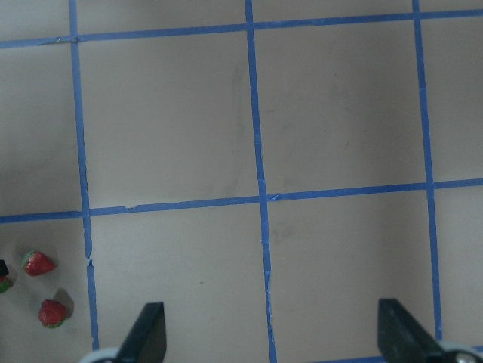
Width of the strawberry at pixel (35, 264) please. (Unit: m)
Approx. 0.033 m
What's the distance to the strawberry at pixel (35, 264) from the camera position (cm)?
Approx. 45.6 cm
